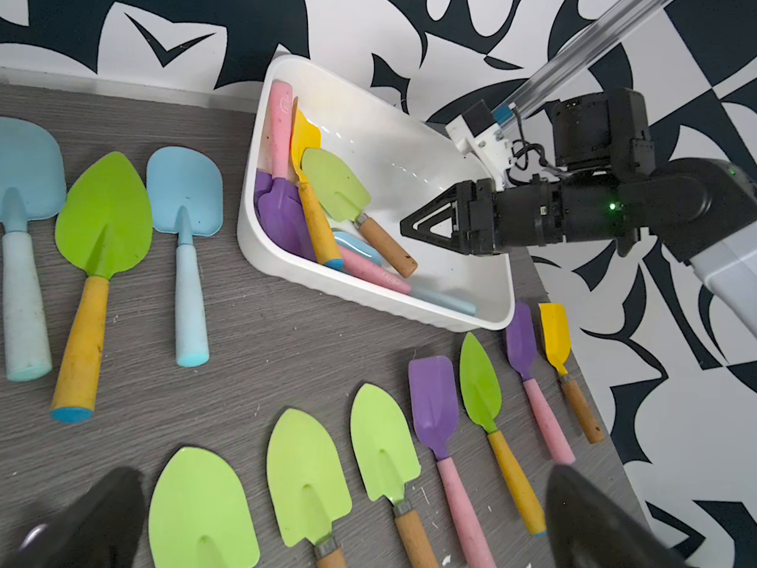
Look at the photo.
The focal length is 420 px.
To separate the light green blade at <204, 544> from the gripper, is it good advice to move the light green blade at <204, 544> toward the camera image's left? yes
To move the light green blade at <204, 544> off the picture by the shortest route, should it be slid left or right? left
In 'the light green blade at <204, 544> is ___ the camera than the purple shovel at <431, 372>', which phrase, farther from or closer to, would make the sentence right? closer to
